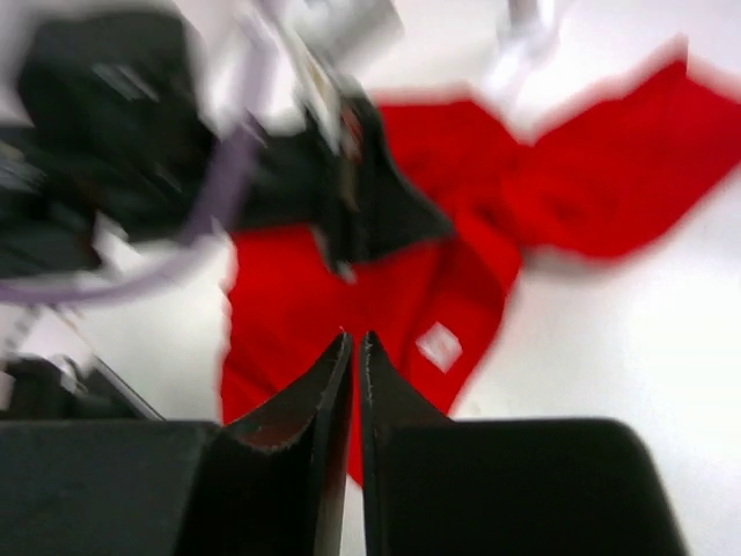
whats the distance gripper tips -> the small white tag at (438,344)
Give it in millimeters. Answer in JSON.

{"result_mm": 228}

Determine whether the red t-shirt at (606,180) is within 200 millimetres of the end-effector fingertips. Answer in JSON.

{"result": false}

